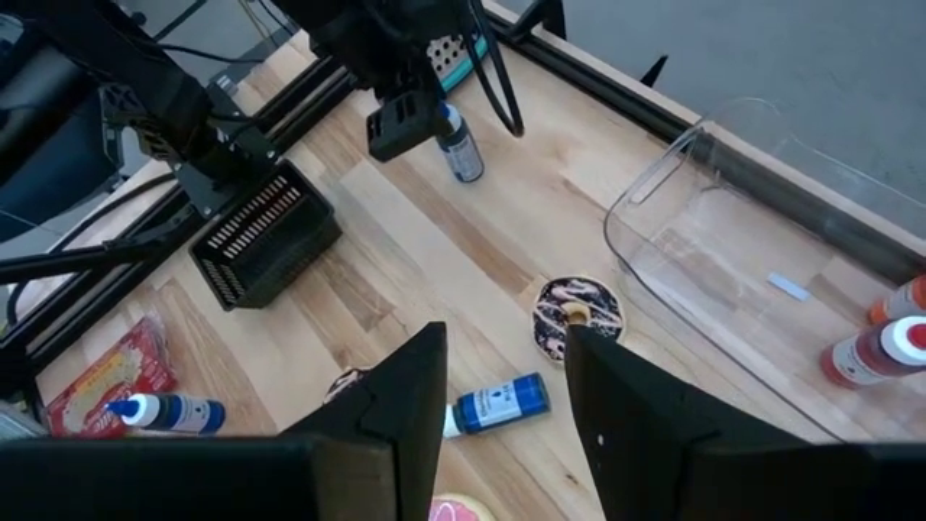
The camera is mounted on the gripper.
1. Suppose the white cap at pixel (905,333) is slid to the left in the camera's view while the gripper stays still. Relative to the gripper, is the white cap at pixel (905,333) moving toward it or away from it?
toward it
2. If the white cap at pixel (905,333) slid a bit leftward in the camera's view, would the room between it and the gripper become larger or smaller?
smaller
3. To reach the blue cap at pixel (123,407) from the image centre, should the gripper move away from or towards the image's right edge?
away from
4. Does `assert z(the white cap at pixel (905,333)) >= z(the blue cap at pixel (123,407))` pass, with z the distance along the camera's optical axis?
no
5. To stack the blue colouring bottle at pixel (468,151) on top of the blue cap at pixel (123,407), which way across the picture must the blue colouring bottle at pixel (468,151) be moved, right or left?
left
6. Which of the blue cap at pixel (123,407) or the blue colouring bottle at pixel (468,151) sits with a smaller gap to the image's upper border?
the blue colouring bottle
